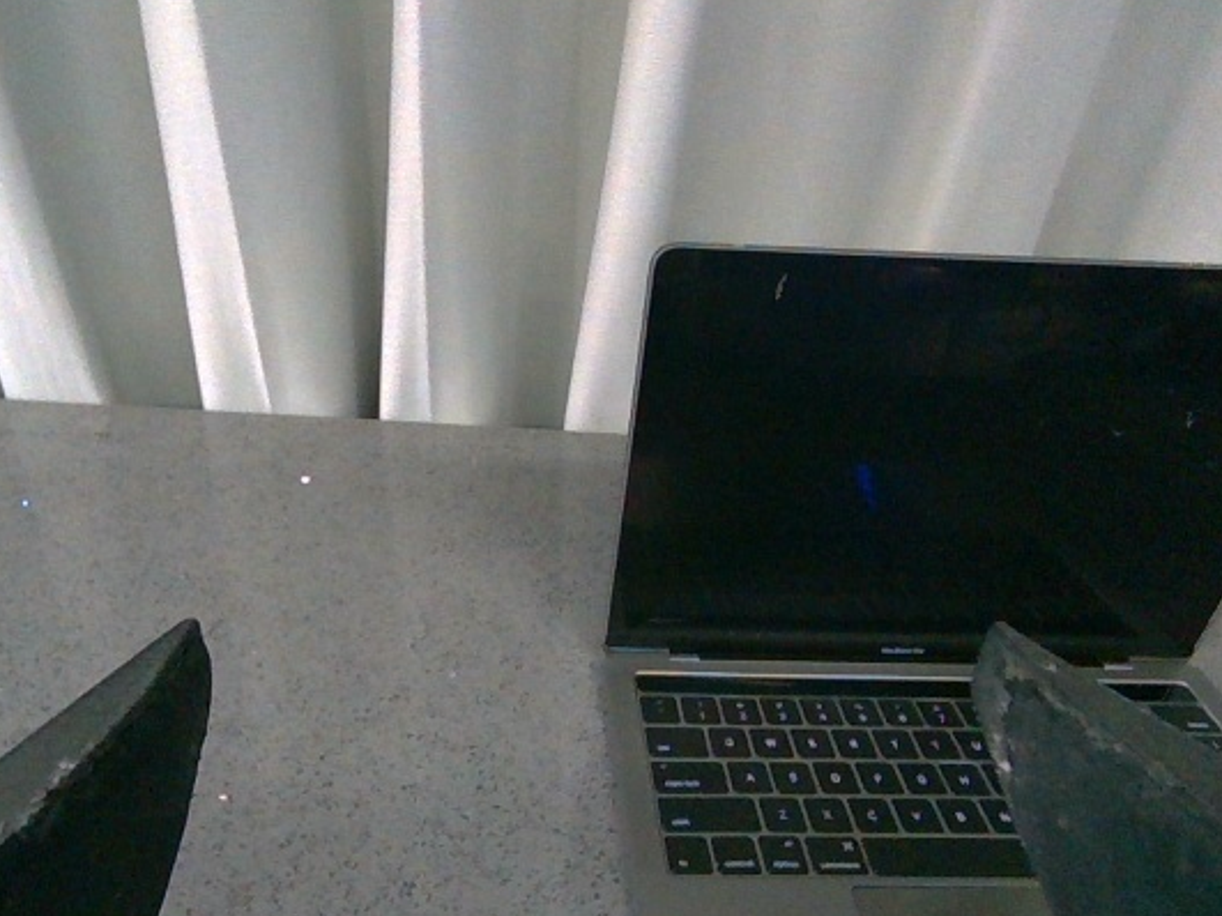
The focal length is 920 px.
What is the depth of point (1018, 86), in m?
0.51
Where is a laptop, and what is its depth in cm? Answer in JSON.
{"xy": [799, 737], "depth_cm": 40.9}
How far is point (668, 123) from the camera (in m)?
0.51
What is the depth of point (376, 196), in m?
0.60
